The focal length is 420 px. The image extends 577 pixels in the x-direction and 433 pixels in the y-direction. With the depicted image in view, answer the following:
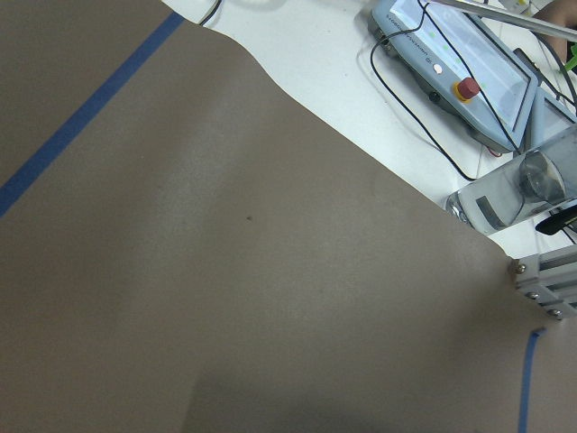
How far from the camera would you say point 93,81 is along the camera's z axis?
0.265m

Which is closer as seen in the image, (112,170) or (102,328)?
(102,328)

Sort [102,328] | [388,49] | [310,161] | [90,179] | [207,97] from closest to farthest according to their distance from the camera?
[102,328] → [90,179] → [207,97] → [310,161] → [388,49]

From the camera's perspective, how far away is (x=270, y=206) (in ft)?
0.972

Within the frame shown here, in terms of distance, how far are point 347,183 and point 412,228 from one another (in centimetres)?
7.0

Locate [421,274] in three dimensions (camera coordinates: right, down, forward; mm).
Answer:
(108, 45, 342)

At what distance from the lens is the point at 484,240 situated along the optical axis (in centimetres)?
39.3

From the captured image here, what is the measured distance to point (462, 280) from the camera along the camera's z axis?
0.361 m

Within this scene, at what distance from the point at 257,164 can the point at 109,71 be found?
0.374ft

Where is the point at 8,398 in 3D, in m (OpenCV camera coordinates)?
(-0.129, 0.082, 0.191)

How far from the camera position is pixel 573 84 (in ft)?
2.914

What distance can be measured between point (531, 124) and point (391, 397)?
0.579 metres

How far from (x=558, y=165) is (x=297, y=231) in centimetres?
30.5

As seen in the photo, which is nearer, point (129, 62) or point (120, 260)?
point (120, 260)

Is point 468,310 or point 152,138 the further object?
point 468,310

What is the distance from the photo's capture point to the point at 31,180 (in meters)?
0.228

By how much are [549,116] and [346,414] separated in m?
0.679

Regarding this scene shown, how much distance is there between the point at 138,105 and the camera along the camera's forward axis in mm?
274

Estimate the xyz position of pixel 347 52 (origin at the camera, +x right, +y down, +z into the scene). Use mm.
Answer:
(79, -225, 567)

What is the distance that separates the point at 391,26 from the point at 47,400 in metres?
0.588

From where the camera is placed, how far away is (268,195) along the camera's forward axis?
0.298 metres

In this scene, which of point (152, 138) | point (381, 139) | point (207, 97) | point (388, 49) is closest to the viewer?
point (152, 138)

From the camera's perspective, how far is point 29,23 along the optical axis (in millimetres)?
259
